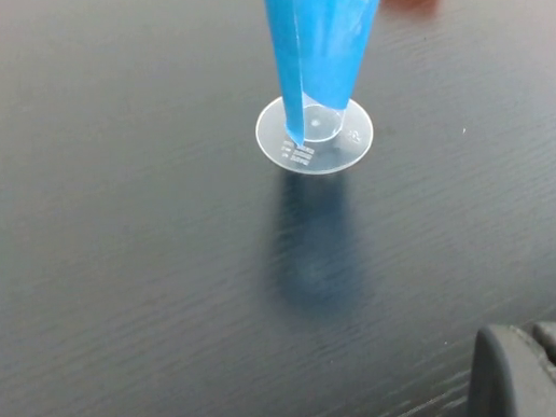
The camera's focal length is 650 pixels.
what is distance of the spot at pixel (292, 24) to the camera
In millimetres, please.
Close to 233 mm.

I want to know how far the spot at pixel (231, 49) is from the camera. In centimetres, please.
It's roughly 34.1 cm from the lens.

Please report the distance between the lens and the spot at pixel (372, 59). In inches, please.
Roughly 13.1 in.

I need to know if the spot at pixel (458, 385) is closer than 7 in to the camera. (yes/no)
no

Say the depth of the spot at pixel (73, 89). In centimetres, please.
Roughly 32.0 cm from the viewpoint.

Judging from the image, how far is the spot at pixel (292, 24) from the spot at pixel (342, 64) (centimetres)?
Somewhere around 2.7 cm.

